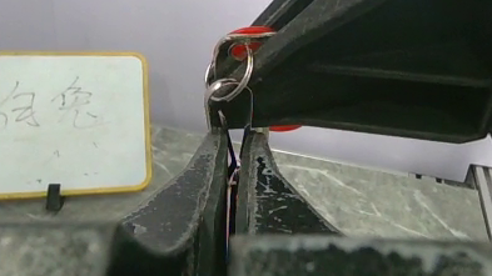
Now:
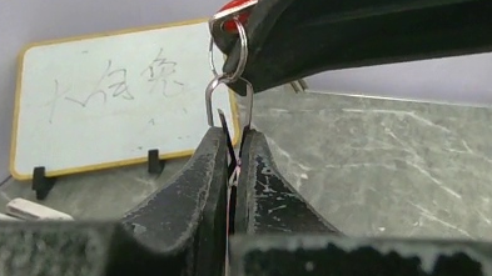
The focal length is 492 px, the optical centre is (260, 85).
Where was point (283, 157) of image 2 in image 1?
hidden
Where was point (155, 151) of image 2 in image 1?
[57, 186]
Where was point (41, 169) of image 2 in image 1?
out of view
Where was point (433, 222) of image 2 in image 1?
out of view
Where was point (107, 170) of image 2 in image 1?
out of view
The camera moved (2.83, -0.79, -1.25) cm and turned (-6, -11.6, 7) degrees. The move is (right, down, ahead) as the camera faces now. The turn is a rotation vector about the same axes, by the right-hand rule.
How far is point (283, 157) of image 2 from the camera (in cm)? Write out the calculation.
In image 1: hidden, so can't triangulate
Estimated depth ≈ 63.8 cm
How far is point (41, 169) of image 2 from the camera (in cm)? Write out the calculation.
In image 1: out of view, so can't triangulate
Estimated depth ≈ 62.0 cm
